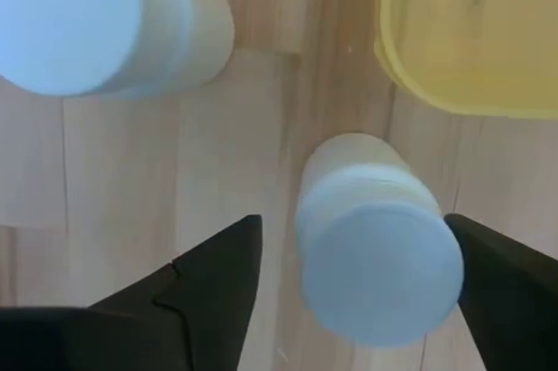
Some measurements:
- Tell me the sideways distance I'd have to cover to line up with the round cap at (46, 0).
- left 6.0 cm
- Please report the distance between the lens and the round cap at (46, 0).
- 7.2 cm
